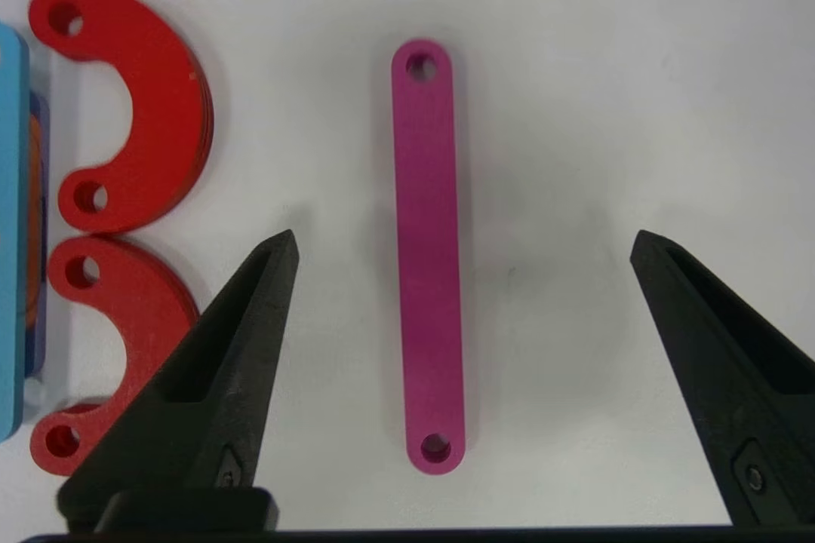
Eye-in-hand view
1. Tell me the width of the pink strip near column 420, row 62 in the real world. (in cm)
1.8
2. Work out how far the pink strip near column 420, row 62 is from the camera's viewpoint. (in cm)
14.7
